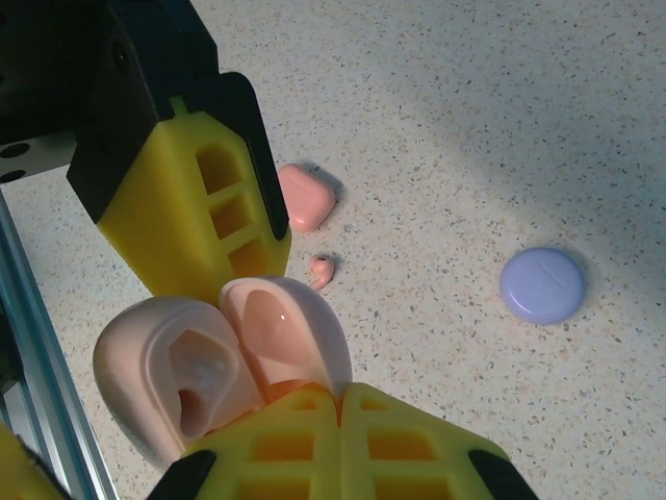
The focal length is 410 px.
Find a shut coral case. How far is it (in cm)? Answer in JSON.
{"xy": [305, 196], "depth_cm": 32.3}
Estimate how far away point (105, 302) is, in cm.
38.6
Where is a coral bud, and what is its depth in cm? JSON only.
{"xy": [323, 271], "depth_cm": 31.0}
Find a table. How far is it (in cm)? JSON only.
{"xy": [468, 125], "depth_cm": 31.7}
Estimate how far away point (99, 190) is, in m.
0.11
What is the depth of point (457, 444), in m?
0.06
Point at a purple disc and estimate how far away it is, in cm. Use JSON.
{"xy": [541, 283], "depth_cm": 25.0}
